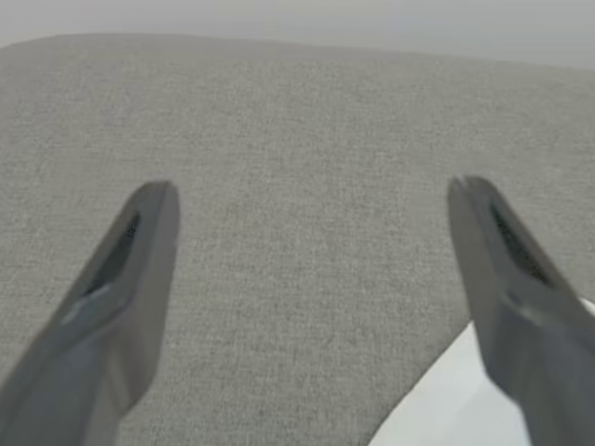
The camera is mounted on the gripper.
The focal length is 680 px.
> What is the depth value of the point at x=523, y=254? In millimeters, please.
approx. 87 millimeters
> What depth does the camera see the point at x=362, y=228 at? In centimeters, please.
approx. 32.5 centimeters
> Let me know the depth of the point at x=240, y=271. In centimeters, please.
approx. 30.8 centimeters
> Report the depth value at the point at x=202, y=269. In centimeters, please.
approx. 31.0 centimeters
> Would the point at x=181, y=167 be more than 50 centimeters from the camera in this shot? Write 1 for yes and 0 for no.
0
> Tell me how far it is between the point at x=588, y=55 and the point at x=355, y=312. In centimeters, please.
approx. 45.2 centimeters
